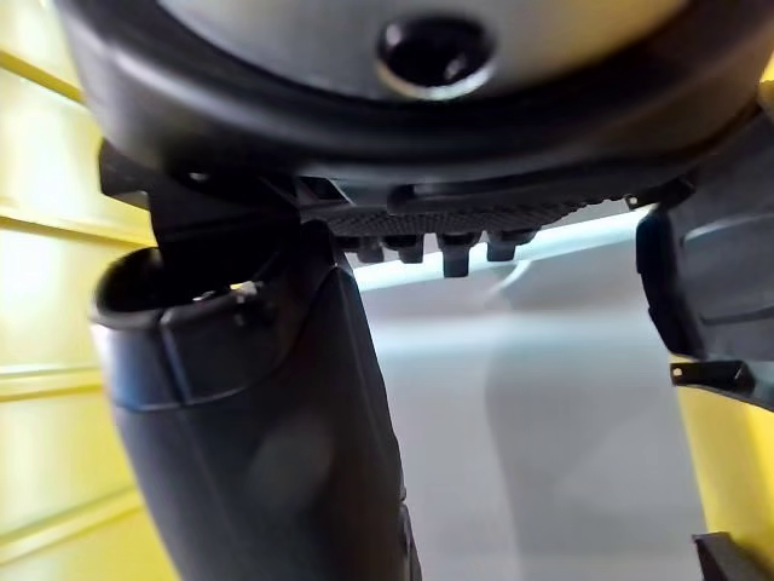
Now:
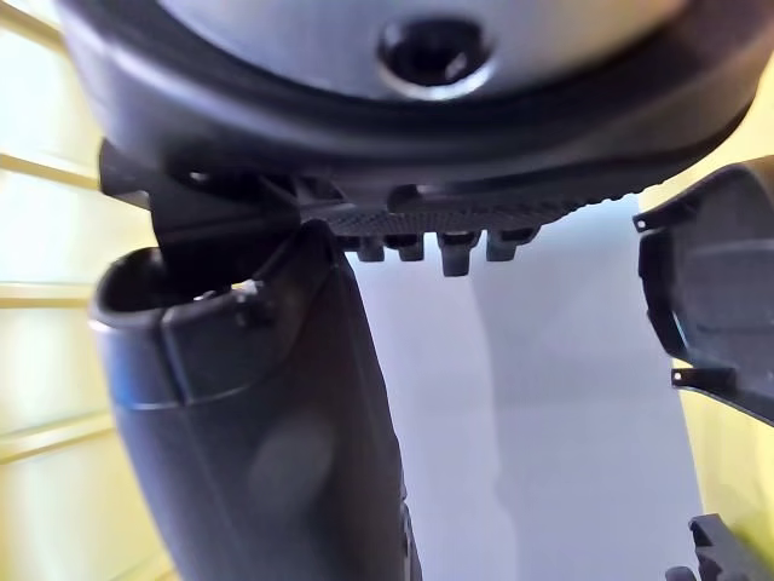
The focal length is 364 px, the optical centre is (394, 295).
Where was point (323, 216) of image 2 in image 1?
on the gripper
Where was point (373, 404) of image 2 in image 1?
on the gripper
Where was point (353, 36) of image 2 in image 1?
moved
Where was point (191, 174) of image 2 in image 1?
on the gripper
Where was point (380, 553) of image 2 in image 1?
on the gripper
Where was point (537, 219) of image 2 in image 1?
on the gripper
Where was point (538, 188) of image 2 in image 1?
on the gripper
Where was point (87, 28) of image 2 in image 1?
on the gripper
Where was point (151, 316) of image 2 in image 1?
on the gripper
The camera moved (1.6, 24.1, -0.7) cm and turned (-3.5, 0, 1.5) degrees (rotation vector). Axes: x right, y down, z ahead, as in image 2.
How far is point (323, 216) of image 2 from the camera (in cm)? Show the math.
Same point in image 1: it moves with the camera, so can't triangulate
Depth: about 7.4 cm
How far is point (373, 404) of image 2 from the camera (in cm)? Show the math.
Same point in image 1: it moves with the camera, so can't triangulate
Depth: about 7.8 cm
